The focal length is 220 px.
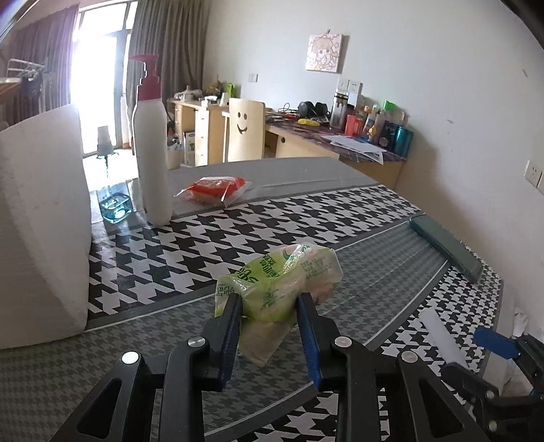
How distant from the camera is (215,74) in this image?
246.3 centimetres

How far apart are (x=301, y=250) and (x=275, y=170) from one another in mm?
316

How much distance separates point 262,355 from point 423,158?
1.135 meters

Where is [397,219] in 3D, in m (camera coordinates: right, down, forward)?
(0.214, -0.006, 0.343)

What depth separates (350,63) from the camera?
1.035 m

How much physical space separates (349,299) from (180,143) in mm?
2374

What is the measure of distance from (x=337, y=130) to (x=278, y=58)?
1.010 metres

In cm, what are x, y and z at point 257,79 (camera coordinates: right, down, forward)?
(-12.7, -131.6, 178.7)

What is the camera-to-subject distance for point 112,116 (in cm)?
247.8

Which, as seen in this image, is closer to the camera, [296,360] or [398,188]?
[296,360]

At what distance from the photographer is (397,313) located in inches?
7.07

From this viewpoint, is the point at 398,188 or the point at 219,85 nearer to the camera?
the point at 398,188

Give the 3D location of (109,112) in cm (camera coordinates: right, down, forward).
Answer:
(-239.6, -169.9, 241.7)

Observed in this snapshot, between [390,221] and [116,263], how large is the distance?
0.385 metres

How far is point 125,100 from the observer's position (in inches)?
96.21

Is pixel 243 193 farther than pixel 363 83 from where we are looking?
No

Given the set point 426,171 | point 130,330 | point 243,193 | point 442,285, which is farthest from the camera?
point 426,171

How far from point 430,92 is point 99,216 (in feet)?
4.138

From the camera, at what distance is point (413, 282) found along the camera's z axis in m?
0.218

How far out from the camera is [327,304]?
0.600 ft

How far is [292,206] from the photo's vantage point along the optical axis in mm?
321

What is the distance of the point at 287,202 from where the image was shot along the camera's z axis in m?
0.326

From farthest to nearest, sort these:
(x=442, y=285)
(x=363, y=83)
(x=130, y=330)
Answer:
(x=363, y=83) > (x=442, y=285) > (x=130, y=330)
